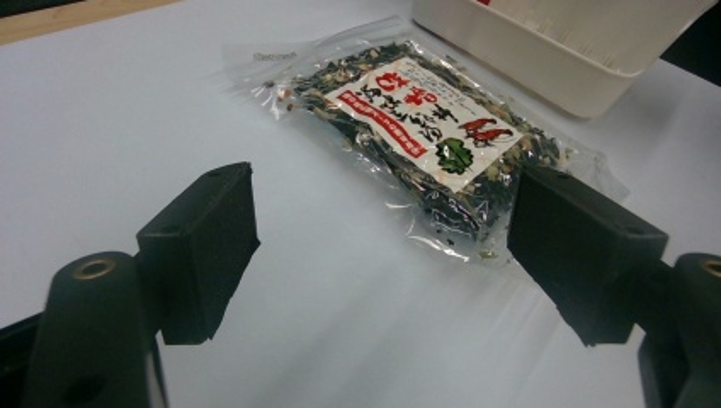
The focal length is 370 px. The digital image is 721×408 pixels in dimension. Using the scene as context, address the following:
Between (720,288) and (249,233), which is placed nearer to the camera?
(720,288)

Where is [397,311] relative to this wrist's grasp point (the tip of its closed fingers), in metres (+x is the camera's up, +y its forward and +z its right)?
(-0.061, 0.085, 0.014)

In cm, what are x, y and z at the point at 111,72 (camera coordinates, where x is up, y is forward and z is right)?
(9.7, 26.8, -18.2)

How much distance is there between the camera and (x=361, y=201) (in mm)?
233

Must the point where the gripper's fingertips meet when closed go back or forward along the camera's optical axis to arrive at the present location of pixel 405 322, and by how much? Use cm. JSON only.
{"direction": "forward", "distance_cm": 8.2}

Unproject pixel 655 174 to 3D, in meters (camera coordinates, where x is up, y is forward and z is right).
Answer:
(0.025, 0.303, 0.245)

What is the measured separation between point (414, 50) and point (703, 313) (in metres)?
0.316

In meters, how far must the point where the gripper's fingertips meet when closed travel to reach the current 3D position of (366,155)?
0.132

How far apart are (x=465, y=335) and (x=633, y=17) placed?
37.0 centimetres

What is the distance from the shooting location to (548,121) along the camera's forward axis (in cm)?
32.1

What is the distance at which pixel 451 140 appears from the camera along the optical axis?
25.6 cm

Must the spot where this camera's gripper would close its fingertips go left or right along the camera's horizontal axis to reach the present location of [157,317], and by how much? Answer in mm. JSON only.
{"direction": "left", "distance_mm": 44}

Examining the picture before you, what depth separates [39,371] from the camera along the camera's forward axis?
49 millimetres

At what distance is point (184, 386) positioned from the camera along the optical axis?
0.156m

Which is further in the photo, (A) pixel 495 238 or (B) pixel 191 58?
(B) pixel 191 58

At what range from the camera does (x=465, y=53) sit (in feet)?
1.195

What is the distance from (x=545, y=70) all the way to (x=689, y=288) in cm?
30.2

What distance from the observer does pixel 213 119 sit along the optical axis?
25.5 centimetres

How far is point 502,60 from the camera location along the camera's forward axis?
338mm

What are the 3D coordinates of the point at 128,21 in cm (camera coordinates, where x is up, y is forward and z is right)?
(15.4, 30.7, -19.5)

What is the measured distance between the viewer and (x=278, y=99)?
0.886 feet

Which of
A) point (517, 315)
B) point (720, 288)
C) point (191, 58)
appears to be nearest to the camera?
point (720, 288)

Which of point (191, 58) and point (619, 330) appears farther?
point (191, 58)

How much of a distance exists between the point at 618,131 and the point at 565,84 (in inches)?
2.87

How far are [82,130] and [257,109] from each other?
110mm

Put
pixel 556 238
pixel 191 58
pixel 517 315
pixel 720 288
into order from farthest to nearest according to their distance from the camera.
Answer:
pixel 191 58, pixel 517 315, pixel 556 238, pixel 720 288

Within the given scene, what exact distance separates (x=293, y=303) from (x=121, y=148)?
0.485ft
